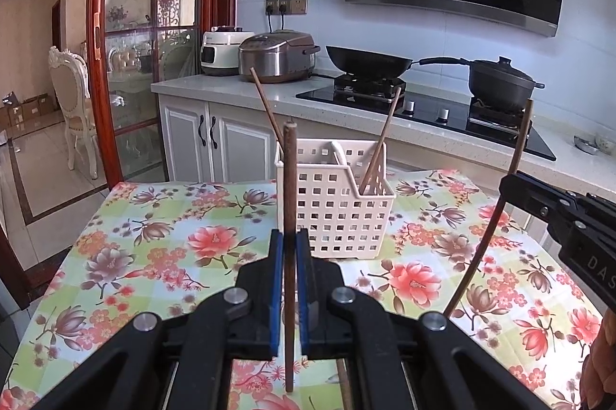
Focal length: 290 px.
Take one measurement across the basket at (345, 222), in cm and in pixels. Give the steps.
Real size ≈ 16.1 cm
Edge pixels: (344, 257), (346, 139)
Size in the image = √((346 - 344)² + (257 - 139)²) = 118 px
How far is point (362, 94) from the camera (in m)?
0.94
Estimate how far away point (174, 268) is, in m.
0.36
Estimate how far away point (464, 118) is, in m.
0.77
